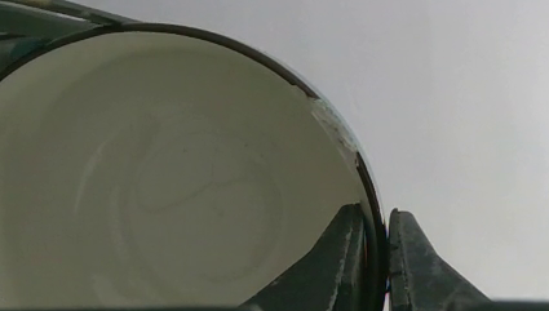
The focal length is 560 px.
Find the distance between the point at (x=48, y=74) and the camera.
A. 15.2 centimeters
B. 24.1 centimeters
A. 15.2 centimeters
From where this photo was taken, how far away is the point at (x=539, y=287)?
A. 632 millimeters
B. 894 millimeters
B. 894 millimeters
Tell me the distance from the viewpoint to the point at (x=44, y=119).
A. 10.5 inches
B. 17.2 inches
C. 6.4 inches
C. 6.4 inches
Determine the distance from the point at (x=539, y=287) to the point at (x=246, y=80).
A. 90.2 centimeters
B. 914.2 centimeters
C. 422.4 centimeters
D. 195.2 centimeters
A. 90.2 centimeters
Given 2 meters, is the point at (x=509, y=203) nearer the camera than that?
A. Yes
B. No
A. Yes
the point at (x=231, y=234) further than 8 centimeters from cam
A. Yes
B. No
A. Yes
